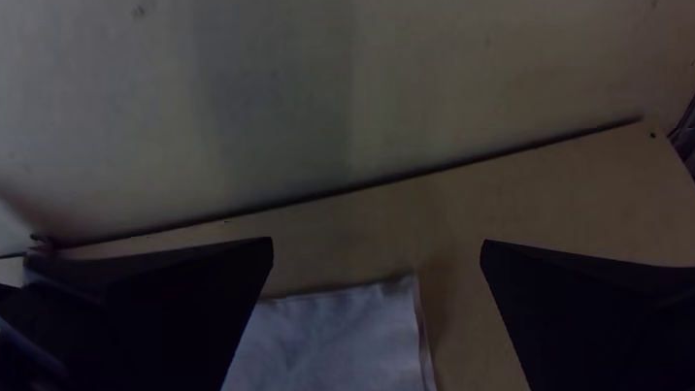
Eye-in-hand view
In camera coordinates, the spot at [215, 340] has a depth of 7 centimetres.
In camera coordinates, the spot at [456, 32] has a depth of 17 centimetres.
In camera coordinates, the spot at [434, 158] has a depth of 26 centimetres.
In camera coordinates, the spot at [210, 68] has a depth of 18 centimetres.
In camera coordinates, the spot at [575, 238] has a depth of 20 centimetres.
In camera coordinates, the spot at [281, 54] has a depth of 18 centimetres.
